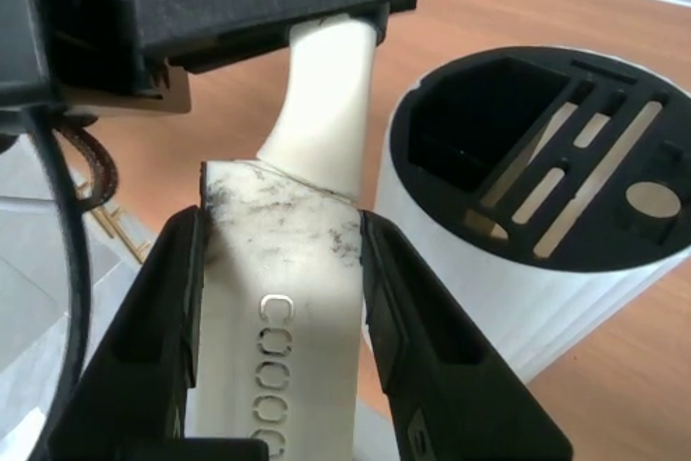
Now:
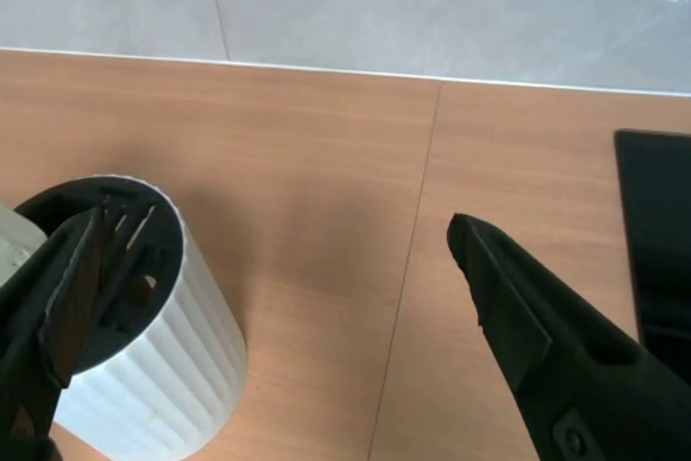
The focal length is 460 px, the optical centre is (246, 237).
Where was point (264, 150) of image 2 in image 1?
hidden
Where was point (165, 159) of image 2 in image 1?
hidden
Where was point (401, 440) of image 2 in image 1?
out of view
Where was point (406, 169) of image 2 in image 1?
out of view
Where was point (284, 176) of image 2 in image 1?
hidden
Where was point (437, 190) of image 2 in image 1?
out of view
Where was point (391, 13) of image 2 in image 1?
out of view
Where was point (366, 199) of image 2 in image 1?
out of view
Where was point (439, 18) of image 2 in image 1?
out of view
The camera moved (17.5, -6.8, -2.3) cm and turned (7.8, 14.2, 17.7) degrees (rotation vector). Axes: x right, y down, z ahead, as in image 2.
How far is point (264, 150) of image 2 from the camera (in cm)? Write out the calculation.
Same point in image 1: hidden, so can't triangulate
Depth by eye ≈ 59.7 cm
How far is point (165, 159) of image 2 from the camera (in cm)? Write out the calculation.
Same point in image 1: hidden, so can't triangulate
Depth by eye ≈ 62.2 cm
